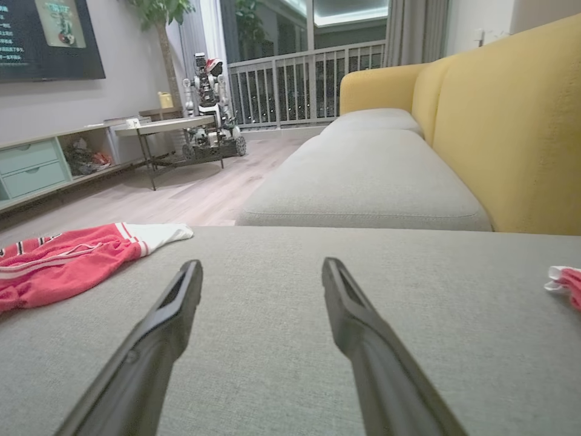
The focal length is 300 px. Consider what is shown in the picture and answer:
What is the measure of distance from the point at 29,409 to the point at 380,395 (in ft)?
1.038

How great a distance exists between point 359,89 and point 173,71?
2097 mm

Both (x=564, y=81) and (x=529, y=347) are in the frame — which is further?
(x=564, y=81)

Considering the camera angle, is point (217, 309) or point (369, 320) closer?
point (369, 320)

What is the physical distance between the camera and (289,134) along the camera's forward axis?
4.105 m

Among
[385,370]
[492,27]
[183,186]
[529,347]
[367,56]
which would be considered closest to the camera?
[385,370]

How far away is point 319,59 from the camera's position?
3.833 metres

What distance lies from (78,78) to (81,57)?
7.32 inches

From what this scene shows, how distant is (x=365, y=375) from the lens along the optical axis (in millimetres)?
70

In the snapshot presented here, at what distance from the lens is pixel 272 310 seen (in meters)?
0.302

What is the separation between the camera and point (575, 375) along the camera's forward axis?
8.73 inches

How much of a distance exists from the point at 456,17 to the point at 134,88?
309.2 cm

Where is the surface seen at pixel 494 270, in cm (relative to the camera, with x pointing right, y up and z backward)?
(22.6, -6.0, -35.0)

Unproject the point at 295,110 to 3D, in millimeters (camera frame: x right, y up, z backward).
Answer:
(57, 1422, -4128)

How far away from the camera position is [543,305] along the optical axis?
29.2 centimetres

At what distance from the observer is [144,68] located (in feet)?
10.568

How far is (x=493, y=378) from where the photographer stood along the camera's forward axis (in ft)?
0.732

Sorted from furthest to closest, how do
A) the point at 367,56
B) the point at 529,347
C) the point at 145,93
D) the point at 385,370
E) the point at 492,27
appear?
the point at 367,56
the point at 145,93
the point at 492,27
the point at 529,347
the point at 385,370

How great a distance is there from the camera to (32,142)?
183.3 cm

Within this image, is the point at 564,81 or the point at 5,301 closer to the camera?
the point at 5,301

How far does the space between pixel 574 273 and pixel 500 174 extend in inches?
17.30

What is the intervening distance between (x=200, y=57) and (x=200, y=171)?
1.088 m

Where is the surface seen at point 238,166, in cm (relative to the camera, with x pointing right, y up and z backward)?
(-48.0, 46.9, -277.0)
